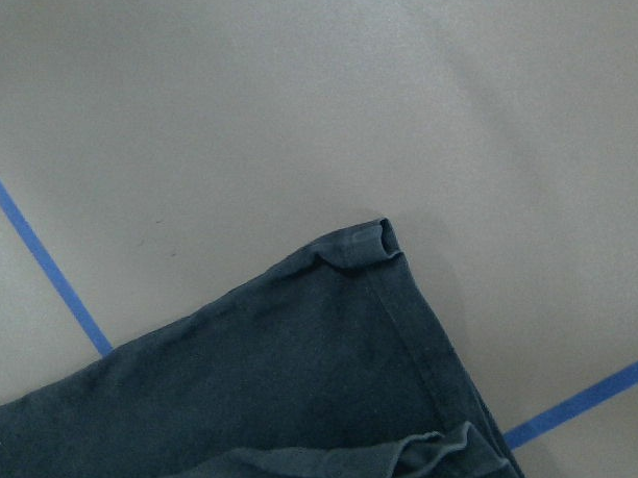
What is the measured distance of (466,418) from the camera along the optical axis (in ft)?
0.806

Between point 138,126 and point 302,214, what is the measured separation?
10.9cm

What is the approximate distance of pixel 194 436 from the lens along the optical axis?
0.279 meters

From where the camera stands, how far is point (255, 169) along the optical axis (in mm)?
264

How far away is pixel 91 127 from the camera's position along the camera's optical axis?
281 millimetres

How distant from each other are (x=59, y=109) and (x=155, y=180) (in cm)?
7.4

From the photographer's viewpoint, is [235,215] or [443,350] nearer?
[443,350]

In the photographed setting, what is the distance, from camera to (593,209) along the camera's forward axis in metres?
0.233

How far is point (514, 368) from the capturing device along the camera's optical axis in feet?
0.811

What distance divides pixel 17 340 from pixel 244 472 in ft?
0.553

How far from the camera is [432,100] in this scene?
24.3cm

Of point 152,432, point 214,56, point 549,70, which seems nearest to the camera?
point 549,70

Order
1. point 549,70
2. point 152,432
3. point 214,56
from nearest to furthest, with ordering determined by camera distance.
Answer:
point 549,70 → point 214,56 → point 152,432

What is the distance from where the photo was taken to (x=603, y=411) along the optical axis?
241 millimetres

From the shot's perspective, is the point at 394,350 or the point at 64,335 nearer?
the point at 394,350

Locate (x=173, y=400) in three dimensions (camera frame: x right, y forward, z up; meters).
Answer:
(-0.085, 0.280, -0.094)

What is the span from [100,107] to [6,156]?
0.072 meters

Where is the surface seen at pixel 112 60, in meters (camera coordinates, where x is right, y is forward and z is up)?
(-0.119, 0.275, 0.102)

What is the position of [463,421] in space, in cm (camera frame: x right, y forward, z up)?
(7.3, 24.6, -9.3)

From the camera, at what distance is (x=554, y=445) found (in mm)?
247

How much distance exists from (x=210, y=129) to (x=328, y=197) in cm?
7.7

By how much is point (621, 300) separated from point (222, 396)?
0.213 m

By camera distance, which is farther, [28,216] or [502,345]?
[28,216]
